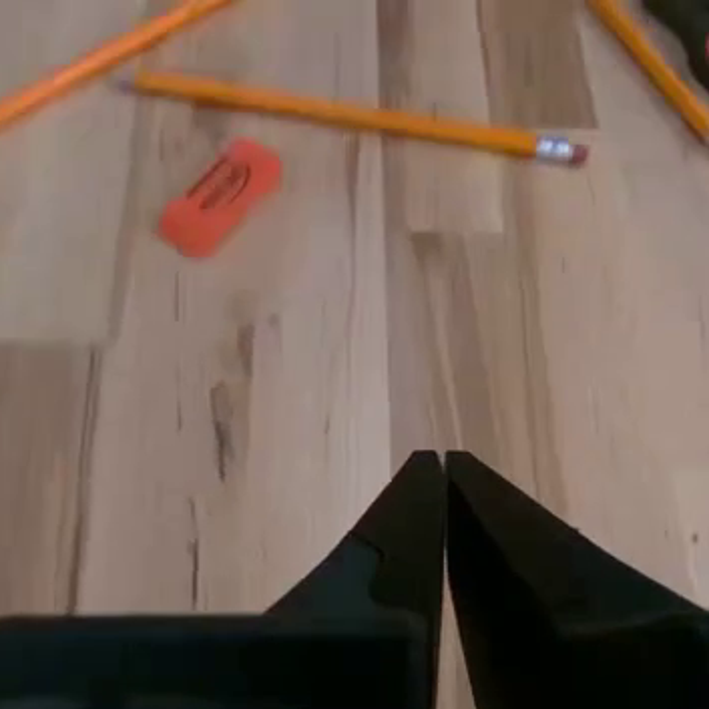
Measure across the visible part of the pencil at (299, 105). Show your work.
True size: about 17.6 cm
Edge pixels: (136, 78), (588, 154)
Size in pixels = sqrt((588 - 136)^2 + (154 - 78)^2) = 458 px
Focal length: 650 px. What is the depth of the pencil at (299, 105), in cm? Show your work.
Depth = focal length * true size / size in pixels = 650 * 17.6 / 458 = 25.0 cm
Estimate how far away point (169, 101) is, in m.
0.252
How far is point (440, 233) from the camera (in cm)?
23.3
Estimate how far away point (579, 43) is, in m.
0.275
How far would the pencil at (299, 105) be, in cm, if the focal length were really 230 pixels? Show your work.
Depth = focal length * true size / size in pixels = 230 * 17.6 / 458 = 8.8 cm
